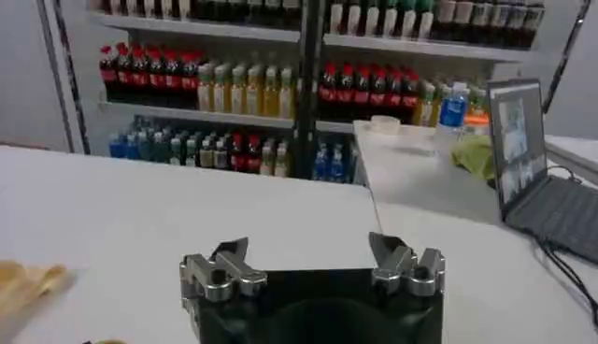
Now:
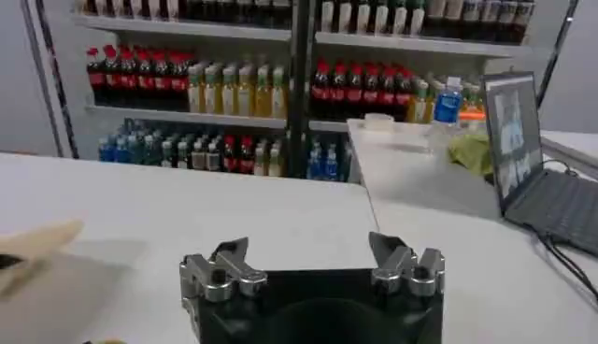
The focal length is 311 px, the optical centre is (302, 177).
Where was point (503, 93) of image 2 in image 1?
[507, 101]
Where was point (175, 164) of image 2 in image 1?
[183, 162]
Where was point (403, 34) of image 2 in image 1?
[411, 37]
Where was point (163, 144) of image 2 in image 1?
[172, 141]
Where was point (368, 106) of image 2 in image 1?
[375, 107]
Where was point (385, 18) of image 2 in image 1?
[394, 20]
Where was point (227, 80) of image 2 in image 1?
[236, 80]
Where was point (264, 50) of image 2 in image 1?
[273, 50]
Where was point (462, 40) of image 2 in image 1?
[471, 44]
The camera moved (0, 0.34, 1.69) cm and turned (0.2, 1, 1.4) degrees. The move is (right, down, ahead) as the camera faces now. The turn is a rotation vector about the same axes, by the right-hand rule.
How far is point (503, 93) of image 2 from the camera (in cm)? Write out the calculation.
In image 1: (507, 101)
Lens distortion: small
With the camera's turn undone = (507, 101) rotated by (-0.2, -1, -1.4) degrees = (497, 98)
Parallax in x = 497 - 503 = -6 px, too small to triangulate
Estimated depth ≈ 58.6 cm
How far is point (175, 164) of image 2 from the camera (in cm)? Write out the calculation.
In image 1: (183, 162)
Lens distortion: small
With the camera's turn undone = (183, 162) rotated by (-0.2, -1, -1.4) degrees = (176, 166)
Parallax in y = 166 - 164 = 2 px, too small to triangulate
Estimated depth ≈ 147.9 cm
